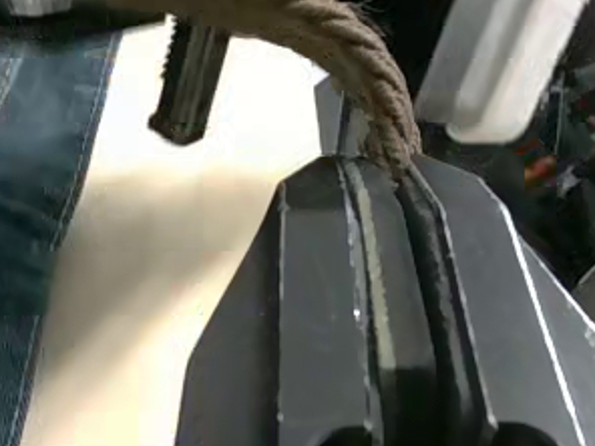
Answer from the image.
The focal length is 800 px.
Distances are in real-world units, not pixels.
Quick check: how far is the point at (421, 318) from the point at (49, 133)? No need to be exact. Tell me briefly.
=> It comes to 9 inches.
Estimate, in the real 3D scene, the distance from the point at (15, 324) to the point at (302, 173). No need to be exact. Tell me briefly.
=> About 6 inches, straight-line.
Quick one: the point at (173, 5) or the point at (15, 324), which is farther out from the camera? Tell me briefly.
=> the point at (15, 324)
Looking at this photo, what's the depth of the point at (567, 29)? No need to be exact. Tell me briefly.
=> Roughly 6 inches from the viewpoint.
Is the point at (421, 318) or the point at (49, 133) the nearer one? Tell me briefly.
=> The point at (421, 318) is closer to the camera.
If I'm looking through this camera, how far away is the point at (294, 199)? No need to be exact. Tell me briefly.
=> 3 inches from the camera.
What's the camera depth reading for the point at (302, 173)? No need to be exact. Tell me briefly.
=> Somewhere near 3 inches.
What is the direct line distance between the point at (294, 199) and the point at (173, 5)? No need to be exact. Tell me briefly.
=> Around 1 inch, point to point.
